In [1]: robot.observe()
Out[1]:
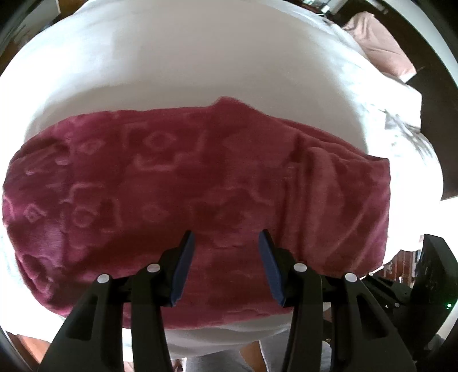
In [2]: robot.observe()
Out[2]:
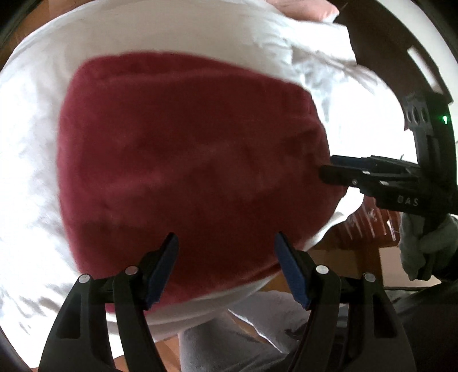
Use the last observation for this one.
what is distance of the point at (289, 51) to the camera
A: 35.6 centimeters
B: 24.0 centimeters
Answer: A
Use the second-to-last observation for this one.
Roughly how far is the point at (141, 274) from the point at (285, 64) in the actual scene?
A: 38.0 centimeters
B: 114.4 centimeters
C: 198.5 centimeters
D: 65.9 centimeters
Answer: A
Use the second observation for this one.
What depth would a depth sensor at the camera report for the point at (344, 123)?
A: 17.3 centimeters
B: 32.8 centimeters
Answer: B
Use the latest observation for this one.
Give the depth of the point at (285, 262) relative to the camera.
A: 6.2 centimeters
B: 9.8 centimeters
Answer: B
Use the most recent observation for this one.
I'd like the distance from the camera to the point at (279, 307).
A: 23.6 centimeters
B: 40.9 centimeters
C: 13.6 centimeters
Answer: B
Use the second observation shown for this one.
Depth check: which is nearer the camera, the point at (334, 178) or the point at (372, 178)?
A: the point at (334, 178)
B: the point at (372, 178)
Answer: B
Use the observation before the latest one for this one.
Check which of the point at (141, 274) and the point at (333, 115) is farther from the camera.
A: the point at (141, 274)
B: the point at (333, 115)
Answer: B
